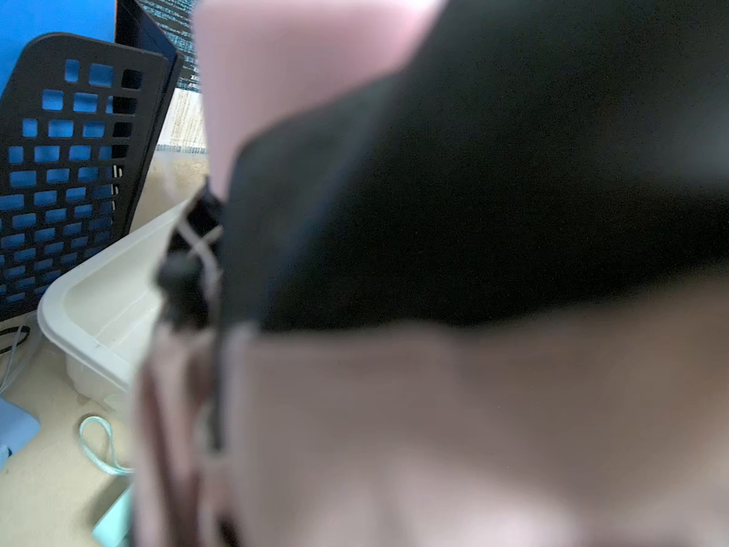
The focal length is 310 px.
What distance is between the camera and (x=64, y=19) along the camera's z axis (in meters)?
0.188

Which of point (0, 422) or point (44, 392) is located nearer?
point (0, 422)

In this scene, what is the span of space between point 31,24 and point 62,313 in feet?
0.598

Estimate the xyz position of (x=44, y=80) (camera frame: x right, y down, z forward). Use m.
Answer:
(-0.194, -0.109, 0.163)

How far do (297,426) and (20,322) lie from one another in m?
0.393

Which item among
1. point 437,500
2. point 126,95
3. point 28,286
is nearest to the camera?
point 437,500

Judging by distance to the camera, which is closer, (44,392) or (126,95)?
(126,95)

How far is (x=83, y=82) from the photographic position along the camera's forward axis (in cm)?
17.7

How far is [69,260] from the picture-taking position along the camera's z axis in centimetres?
27.4

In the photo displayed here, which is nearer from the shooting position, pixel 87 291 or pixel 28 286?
pixel 87 291

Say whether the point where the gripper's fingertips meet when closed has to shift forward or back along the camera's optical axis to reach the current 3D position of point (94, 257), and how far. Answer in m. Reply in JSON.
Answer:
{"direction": "forward", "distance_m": 0.143}

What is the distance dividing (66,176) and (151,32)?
0.408 ft

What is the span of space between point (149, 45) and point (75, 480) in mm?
350

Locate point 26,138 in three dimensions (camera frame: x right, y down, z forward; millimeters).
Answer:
(-221, -83, 176)

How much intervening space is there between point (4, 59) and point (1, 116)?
0.052 metres

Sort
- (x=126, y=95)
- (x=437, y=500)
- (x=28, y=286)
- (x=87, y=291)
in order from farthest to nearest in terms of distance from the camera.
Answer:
(x=28, y=286) > (x=87, y=291) > (x=126, y=95) > (x=437, y=500)

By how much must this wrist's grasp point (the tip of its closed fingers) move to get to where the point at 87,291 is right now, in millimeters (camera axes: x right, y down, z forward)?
(-223, -34, 138)

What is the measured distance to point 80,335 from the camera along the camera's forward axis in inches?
7.40

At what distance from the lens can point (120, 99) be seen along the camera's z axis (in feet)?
0.683

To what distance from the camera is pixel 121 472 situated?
26.8 cm

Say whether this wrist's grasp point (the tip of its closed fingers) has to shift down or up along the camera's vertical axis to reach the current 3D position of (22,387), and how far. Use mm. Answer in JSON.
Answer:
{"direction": "down", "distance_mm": 51}

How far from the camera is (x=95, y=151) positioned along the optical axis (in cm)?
21.5

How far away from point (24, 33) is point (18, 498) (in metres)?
0.327

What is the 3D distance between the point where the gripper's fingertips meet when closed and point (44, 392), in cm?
34.1

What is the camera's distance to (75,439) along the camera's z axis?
26.0 centimetres

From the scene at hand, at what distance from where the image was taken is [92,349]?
0.187 m

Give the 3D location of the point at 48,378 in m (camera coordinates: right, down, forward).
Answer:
(-0.306, 0.095, 0.267)
